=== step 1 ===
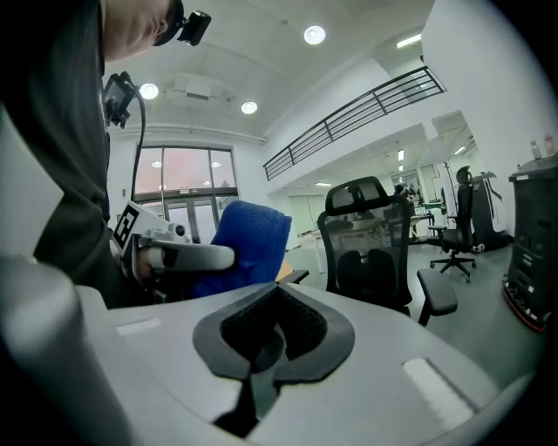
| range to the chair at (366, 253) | 0.6m. |
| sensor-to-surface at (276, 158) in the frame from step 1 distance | 4.9m. |
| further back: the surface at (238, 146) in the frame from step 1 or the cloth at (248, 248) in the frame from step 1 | The surface at (238, 146) in the frame from step 1. |
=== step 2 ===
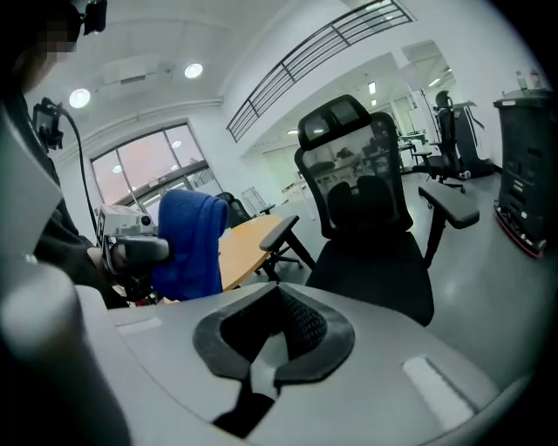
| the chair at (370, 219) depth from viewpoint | 0.6m. |
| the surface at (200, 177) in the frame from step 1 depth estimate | 4.1m. |
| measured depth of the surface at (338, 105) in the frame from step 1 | 2.7m. |
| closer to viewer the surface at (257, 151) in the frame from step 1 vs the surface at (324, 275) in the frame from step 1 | The surface at (324, 275) in the frame from step 1. |
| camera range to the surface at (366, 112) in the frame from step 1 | 2.3m. |
